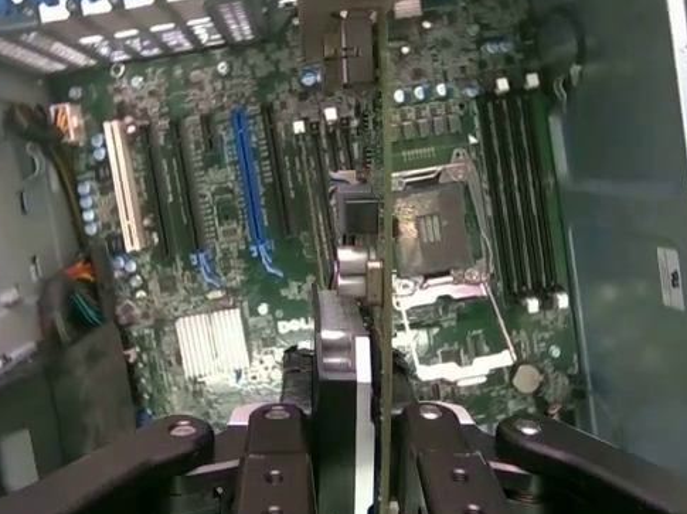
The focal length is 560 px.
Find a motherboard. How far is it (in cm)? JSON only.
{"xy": [221, 157], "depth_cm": 37.5}
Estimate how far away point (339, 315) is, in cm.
13.3
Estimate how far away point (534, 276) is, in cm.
37.9
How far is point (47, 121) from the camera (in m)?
0.336
